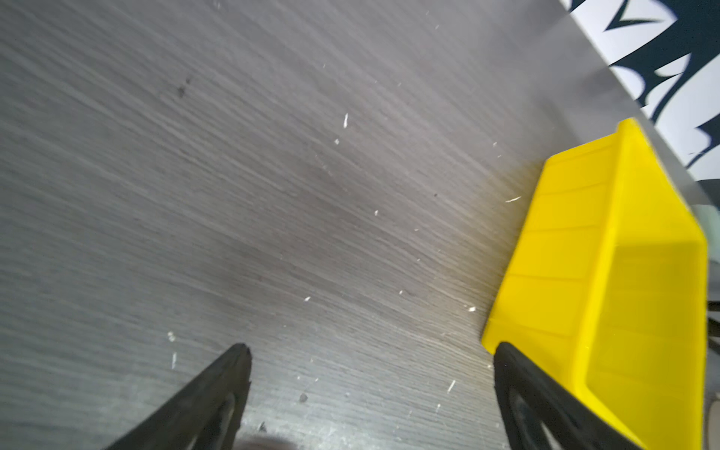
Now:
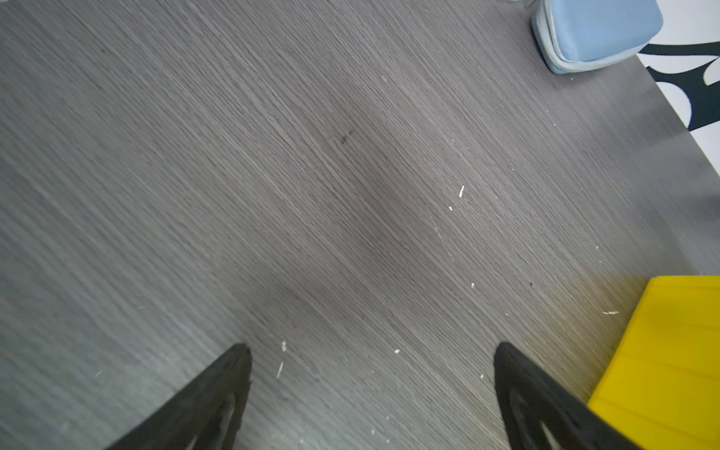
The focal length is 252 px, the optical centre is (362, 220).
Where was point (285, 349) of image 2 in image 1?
[173, 338]
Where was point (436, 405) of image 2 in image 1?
[359, 332]
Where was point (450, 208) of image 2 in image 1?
[336, 142]
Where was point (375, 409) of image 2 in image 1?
[296, 358]
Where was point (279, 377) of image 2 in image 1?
[175, 367]
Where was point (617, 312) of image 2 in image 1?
[518, 197]
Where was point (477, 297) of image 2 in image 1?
[383, 223]
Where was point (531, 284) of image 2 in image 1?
[436, 194]
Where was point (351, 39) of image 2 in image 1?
out of view
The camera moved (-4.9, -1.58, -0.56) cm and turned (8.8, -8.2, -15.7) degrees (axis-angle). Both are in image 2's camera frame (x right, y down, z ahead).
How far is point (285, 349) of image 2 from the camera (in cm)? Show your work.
Match in image 1: (173, 338)
Lens distortion: small, but non-square pixels can throw off triangulation
Depth by eye ≈ 13.8 cm
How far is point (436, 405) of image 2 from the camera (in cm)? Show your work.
Match in image 1: (359, 332)
Lens distortion: small, but non-square pixels can throw off triangulation
Depth by eye ≈ 16.2 cm
